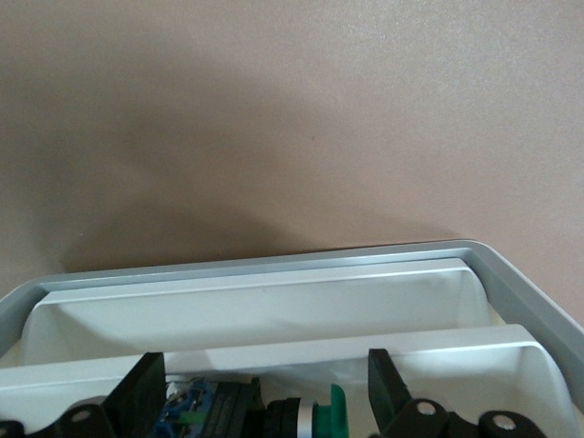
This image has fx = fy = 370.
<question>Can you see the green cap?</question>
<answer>yes</answer>
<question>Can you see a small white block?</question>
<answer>no</answer>
